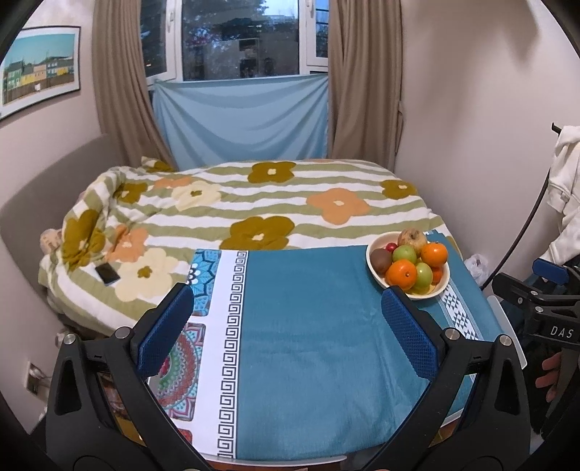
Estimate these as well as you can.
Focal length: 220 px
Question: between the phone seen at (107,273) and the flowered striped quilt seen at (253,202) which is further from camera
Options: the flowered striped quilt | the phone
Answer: the flowered striped quilt

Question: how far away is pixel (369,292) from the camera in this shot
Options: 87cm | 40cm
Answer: 40cm

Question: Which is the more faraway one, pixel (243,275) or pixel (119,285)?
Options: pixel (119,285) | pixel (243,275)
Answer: pixel (119,285)

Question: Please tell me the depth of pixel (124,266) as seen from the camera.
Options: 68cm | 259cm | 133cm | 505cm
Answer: 68cm

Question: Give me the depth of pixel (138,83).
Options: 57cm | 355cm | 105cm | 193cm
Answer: 105cm

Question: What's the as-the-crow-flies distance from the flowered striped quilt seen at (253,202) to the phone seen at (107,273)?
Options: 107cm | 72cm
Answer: 72cm

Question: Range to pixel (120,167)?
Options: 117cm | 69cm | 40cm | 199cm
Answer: 117cm

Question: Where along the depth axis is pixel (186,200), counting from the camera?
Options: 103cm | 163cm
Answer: 103cm

